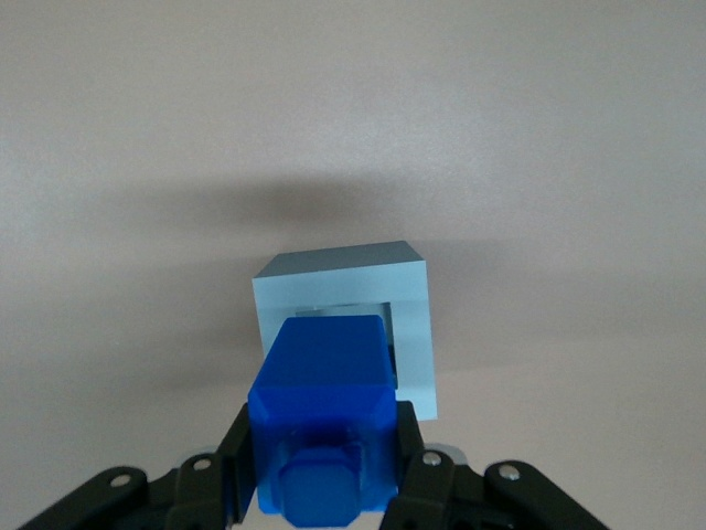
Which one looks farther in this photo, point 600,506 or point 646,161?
point 600,506

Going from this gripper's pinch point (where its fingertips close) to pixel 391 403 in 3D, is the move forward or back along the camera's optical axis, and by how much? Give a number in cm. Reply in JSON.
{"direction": "back", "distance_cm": 2.3}

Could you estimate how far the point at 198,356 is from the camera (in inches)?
12.15

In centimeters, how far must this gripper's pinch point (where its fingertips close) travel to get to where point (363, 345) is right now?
2.8

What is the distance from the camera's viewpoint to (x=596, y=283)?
0.305m

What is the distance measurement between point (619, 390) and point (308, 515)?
0.292m

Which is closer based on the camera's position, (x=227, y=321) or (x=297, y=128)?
(x=297, y=128)

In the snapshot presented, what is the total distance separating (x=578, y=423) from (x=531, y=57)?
0.268m

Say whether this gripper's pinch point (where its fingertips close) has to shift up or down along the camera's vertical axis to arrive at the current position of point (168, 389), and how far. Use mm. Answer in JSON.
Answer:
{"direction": "down", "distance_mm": 38}

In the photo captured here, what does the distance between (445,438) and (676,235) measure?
0.734 ft

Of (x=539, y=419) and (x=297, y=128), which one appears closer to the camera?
(x=297, y=128)

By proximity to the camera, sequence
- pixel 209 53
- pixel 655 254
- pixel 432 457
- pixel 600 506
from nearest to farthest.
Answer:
1. pixel 432 457
2. pixel 209 53
3. pixel 655 254
4. pixel 600 506

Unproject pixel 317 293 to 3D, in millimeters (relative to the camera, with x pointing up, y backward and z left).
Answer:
(-14, -222, 21)

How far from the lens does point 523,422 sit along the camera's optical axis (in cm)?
32.2

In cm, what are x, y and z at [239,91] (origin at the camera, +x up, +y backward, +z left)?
(11.5, -27.9, 7.8)

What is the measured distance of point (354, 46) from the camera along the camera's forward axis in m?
0.276

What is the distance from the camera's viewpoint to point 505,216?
29.6cm

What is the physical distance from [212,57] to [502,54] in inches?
7.51

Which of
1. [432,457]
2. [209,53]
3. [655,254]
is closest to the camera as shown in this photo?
[432,457]

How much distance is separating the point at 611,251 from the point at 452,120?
0.147 meters

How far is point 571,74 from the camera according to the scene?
282 millimetres

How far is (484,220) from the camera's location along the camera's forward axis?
29.6 cm

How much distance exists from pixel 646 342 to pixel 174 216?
0.354m

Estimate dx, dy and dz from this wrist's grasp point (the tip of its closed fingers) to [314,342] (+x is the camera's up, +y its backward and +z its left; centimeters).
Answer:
(2.2, -1.7, 0.8)

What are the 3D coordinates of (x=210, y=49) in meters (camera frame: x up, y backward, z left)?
(0.141, -0.275, 0.096)

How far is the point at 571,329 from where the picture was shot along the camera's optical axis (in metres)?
0.310

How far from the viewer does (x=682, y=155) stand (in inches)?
11.48
